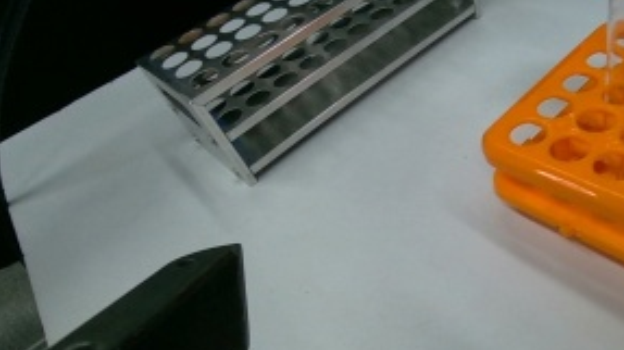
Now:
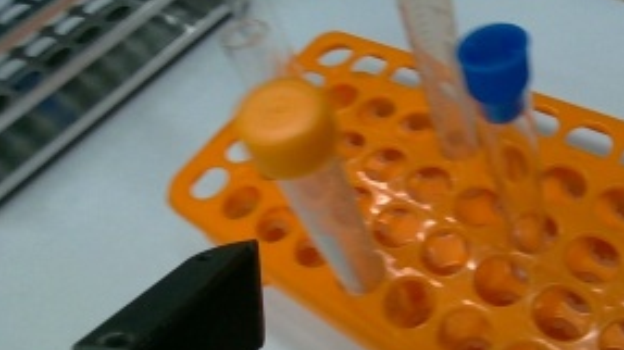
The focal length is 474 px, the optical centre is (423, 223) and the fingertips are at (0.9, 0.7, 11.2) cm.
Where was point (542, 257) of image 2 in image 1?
out of view
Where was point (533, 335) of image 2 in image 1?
out of view
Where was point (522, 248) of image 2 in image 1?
out of view
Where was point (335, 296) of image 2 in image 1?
out of view
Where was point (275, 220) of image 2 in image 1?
[612, 162]
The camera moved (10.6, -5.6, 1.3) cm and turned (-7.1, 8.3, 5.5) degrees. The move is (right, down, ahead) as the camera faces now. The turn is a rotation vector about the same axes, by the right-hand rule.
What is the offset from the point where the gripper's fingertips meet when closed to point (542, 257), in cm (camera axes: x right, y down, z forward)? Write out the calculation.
Same point in image 1: out of view, so can't triangulate
Depth ≈ 16.1 cm
Right of the camera = (x − centre x) × depth ÷ focal length = (542 − 423) × 16.1 ÷ 474 = 4.0 cm
Down from the camera = (y − centre y) × depth ÷ focal length = (257 − 223) × 16.1 ÷ 474 = 1.2 cm
From the fingertips = (right, down, depth) − fingertips = (4.0, 1.2, 16.1) − (0.9, 0.7, 11.2) = (3.1, 0.5, 4.9) cm
If I closed now, would that point be between the fingertips? no
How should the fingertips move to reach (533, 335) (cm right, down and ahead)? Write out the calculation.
Same point in image 1: out of view, so can't triangulate
Depth ≈ 14.7 cm
Right of the camera = (x − centre x) × depth ÷ focal length = (533 − 423) × 14.7 ÷ 474 = 3.4 cm
Down from the camera = (y − centre y) × depth ÷ focal length = (335 − 223) × 14.7 ÷ 474 = 3.5 cm
From the fingertips = (right, down, depth) − fingertips = (3.4, 3.5, 14.7) − (0.9, 0.7, 11.2) = (2.5, 2.8, 3.5) cm
If I closed now, would that point be between the fingertips? no
